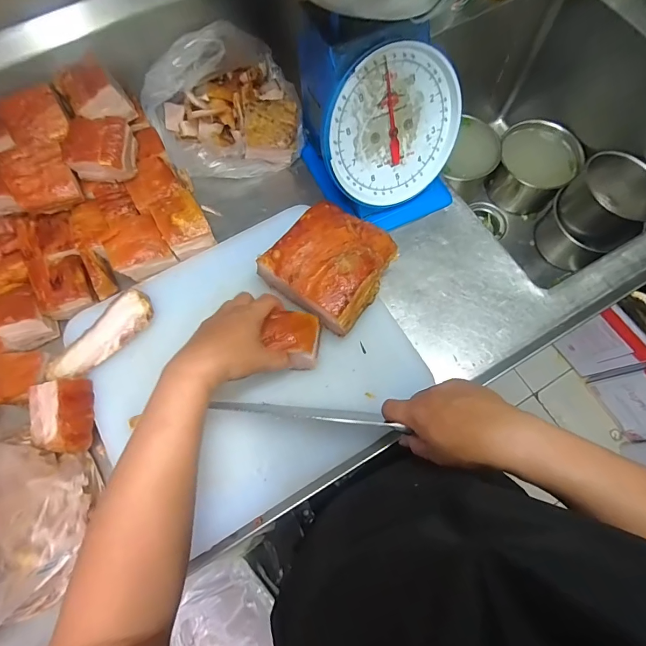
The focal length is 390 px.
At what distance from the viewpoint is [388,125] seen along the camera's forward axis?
51.2 centimetres

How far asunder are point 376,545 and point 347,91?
1.578ft

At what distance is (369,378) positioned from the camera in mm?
501

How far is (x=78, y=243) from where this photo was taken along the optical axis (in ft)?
1.75

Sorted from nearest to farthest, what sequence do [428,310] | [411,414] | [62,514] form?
[411,414] < [62,514] < [428,310]

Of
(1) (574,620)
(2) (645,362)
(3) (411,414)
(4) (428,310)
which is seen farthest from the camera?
(2) (645,362)

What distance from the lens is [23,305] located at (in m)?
0.51

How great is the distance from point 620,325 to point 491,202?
50.1 centimetres

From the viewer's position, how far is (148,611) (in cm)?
28.4

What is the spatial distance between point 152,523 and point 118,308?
29.5 cm

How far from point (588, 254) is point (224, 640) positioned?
1106 millimetres

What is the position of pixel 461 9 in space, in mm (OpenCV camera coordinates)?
(269, -608, 753)

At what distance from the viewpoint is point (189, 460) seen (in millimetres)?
343

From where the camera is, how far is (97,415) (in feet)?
1.58

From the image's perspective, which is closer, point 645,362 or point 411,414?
point 411,414

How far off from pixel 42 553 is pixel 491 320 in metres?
0.60

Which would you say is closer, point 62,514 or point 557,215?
point 62,514

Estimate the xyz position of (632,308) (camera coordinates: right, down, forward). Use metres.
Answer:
(0.830, -0.040, 1.038)

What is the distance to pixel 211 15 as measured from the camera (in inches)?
24.53

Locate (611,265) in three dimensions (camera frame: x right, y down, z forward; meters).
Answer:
(0.429, -0.085, 0.577)

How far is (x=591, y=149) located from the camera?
35.75 inches

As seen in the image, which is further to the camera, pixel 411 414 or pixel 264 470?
pixel 264 470

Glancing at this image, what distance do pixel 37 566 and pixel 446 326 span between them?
1.797 ft
